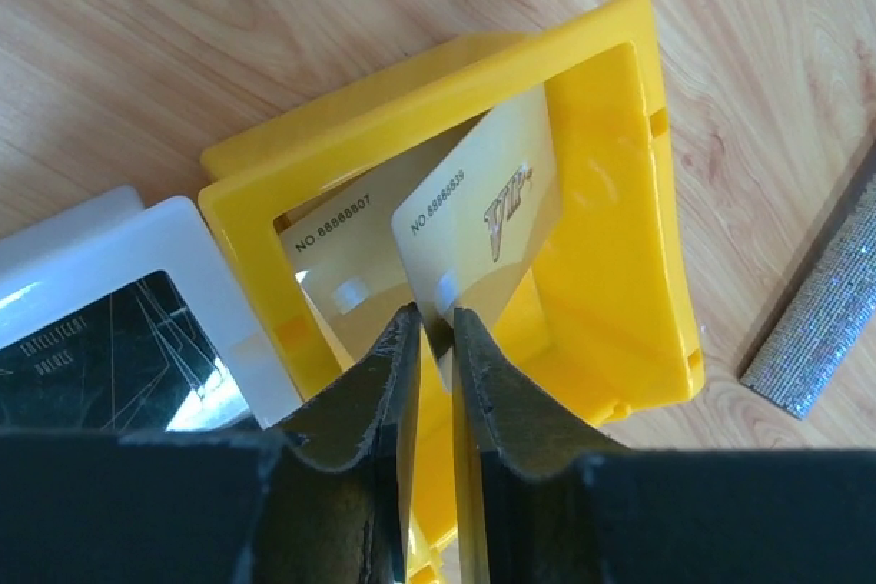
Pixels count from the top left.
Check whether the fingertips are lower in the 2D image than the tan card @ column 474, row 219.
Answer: yes
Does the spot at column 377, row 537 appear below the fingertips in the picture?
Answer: yes
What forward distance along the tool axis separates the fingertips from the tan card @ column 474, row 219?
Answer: 22mm
